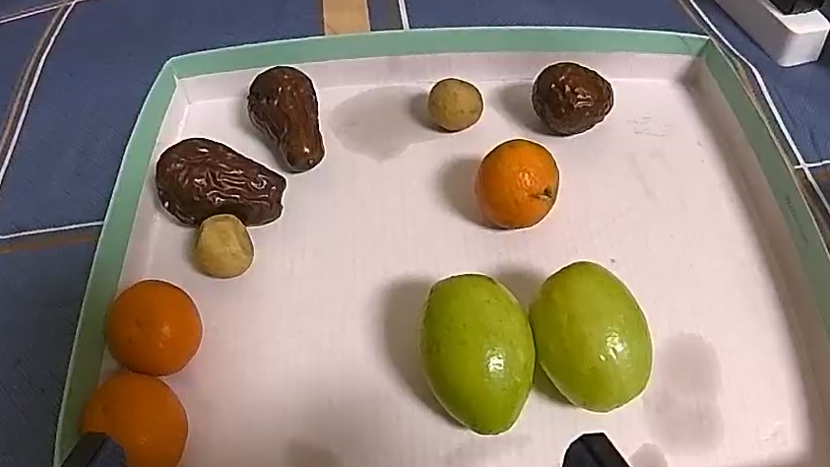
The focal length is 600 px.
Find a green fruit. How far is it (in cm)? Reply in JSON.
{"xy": [478, 348], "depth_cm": 17.9}
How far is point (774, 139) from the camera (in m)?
0.214
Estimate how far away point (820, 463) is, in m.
0.167
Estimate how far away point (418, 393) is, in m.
0.207
